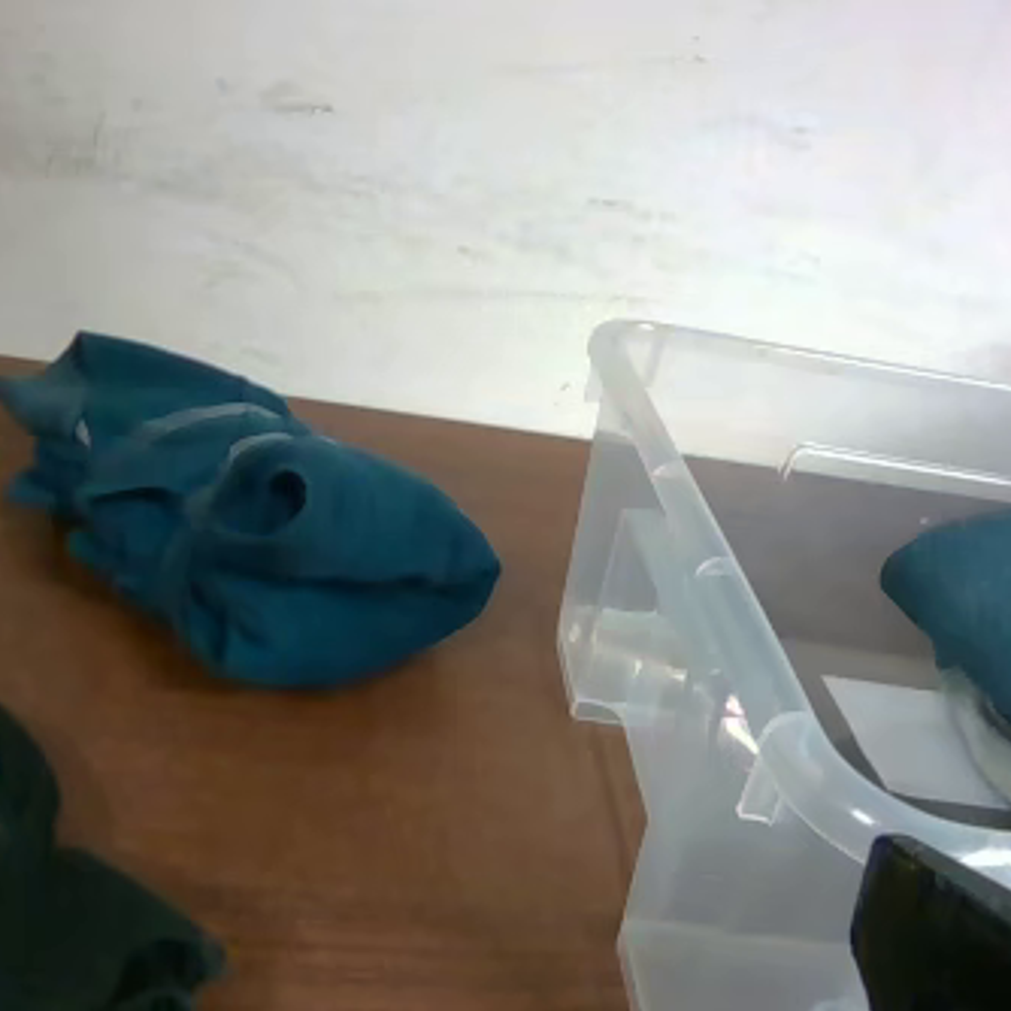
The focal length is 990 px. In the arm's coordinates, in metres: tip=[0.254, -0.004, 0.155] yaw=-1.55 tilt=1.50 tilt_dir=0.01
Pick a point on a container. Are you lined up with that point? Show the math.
Container: pixel (785, 455)
Going straight down, the gripper lands: below the image
Gap right in the image: about 0.180 m
Gap up in the image: about 0.311 m
Image right, in the arm's axes = (cos(yaw), sin(yaw)) = (cos(-1.55), sin(-1.55)) = (0.021, -1.000)
Image up, in the arm's axes = (-sin(yaw), cos(yaw)) = (1.000, 0.021)
Move = gap right * image right + gap up * image up = 0.180 * (0.021, -1.000) + 0.311 * (1.000, 0.021) = (0.315, -0.173) m
Target = tip + move = (0.254, -0.004) + (0.315, -0.173) = (0.569, -0.177) m
Distance to move = sqrt(0.315^2 + (-0.173)^2) = 0.359 m
Lined up (within 0.02 m)? 0.359 >= 0.02, so no
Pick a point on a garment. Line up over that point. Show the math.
Garment: pixel (301, 555)
Going straight down, the gripper lands: below the image
Gap right in the image: about -0.015 m
Gap up in the image: about 0.242 m
Image right, in the arm's axes = (cos(yaw), sin(yaw)) = (cos(-1.55), sin(-1.55)) = (0.021, -1.000)
Image up, in the arm's axes = (-sin(yaw), cos(yaw)) = (1.000, 0.021)
Move = gap right * image right + gap up * image up = -0.015 * (0.021, -1.000) + 0.242 * (1.000, 0.021) = (0.242, 0.020) m
Target = tip + move = (0.254, -0.004) + (0.242, 0.020) = (0.496, 0.016) m
Distance to move = sqrt(0.242^2 + 0.020^2) = 0.243 m
Lined up before the move (within 0.02 m)? 0.243 >= 0.02, so no
